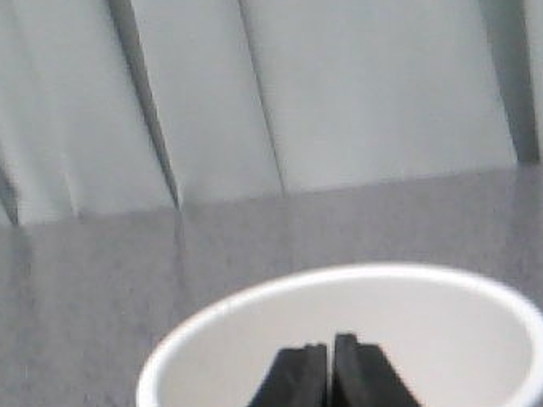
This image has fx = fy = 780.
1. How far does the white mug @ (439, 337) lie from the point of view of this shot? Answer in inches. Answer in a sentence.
The white mug @ (439, 337) appears at a camera distance of 8.3 inches.
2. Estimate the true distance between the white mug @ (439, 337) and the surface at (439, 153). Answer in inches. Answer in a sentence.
A string stretched from the white mug @ (439, 337) to the surface at (439, 153) would measure 16.7 inches.
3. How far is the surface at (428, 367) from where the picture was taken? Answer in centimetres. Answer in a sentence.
Along the camera's viewing axis, the surface at (428, 367) is 21.5 centimetres out.
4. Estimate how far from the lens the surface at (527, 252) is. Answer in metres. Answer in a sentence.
In camera coordinates, the surface at (527, 252) has a depth of 0.445 metres.
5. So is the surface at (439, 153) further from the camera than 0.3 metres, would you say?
yes
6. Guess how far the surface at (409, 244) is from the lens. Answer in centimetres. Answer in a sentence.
The depth of the surface at (409, 244) is 48.7 centimetres.
